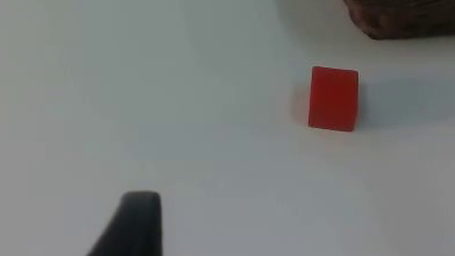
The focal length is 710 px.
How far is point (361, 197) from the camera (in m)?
0.430
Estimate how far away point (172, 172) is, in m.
0.447
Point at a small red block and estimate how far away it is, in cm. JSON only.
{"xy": [334, 87], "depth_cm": 44.6}
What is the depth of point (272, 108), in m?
0.474
